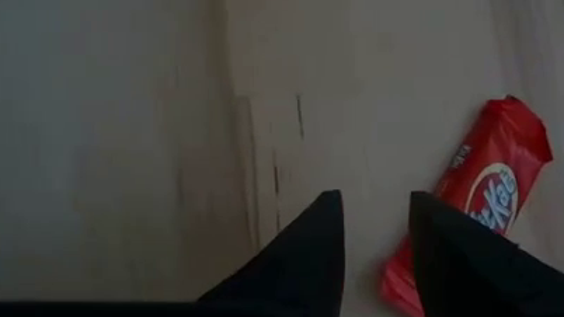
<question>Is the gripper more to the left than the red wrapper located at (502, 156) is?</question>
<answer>Yes</answer>
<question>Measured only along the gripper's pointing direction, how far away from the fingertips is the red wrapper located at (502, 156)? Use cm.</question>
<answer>5.7 cm</answer>
